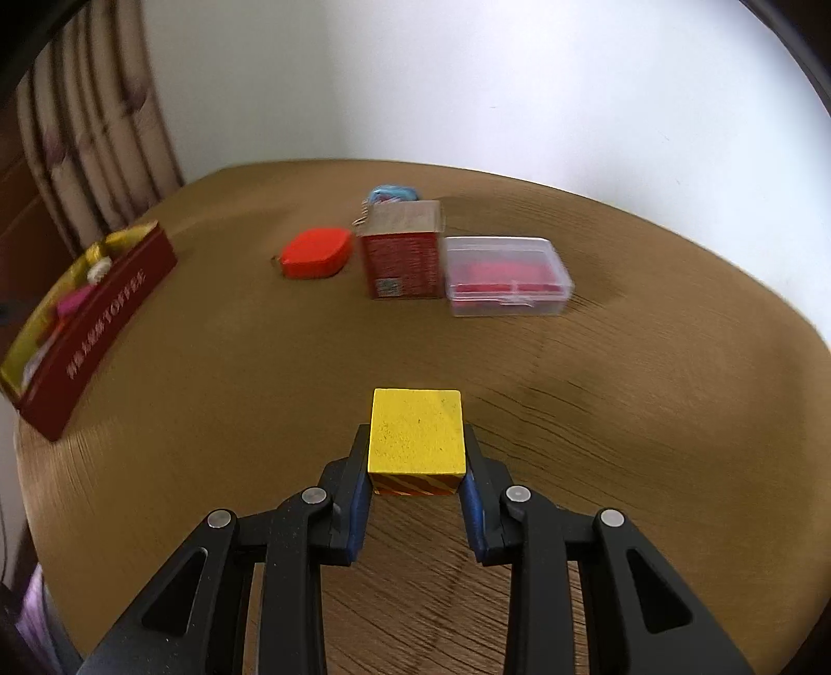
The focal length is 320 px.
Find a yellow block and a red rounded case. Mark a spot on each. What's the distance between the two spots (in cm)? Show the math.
Yellow block: at (417, 432), depth: about 9.8 cm
Red rounded case: at (315, 253), depth: about 19.4 cm
Offset in the image plane: about 11.1 cm
Depth offset = 19.4 - 9.8 = 9.6 cm
Straight-line distance = sqrt(offset in the image plane^2 + depth offset^2) = sqrt(11.1^2 + 9.6^2) = 14.7 cm
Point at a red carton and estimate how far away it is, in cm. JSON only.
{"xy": [403, 255], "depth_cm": 16.2}
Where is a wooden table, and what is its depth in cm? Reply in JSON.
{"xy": [649, 390], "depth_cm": 13.1}
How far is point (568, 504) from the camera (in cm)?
10.3
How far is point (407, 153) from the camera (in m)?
0.375
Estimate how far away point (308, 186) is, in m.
0.330
